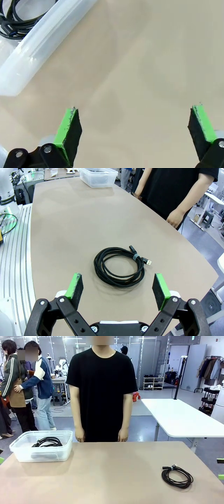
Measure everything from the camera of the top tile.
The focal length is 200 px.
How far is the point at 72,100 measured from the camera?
13.33 inches

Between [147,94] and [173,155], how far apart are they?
11.7 centimetres

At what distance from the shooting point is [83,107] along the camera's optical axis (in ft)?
1.101

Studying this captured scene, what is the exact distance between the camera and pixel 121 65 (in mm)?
350

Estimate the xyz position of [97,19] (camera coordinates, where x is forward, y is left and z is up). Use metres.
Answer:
(0.370, 0.030, 0.125)

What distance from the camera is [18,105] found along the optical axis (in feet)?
1.113

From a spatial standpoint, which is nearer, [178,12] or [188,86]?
[188,86]

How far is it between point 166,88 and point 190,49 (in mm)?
95

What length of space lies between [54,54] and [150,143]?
9.32 inches

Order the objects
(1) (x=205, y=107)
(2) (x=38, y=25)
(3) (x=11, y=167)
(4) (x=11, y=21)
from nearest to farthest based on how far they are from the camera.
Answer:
(3) (x=11, y=167), (2) (x=38, y=25), (4) (x=11, y=21), (1) (x=205, y=107)

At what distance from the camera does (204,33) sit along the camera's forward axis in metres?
0.361

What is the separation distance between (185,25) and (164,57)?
3.40 inches

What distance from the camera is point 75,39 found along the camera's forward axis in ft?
1.189

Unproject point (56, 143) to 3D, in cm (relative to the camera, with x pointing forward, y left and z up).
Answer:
(10.7, 3.2, -3.5)

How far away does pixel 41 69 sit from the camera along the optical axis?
351 mm

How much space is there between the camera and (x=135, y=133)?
32.4 cm

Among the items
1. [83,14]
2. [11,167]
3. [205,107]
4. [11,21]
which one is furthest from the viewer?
[83,14]

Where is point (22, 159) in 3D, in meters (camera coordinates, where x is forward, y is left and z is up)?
(0.094, 0.050, -0.041)

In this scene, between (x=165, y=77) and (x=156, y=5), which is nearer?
(x=165, y=77)

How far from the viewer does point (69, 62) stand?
13.90 inches

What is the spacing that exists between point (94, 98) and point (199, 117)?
237mm

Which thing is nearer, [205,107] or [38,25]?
[38,25]

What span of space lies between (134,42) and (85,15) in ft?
0.372
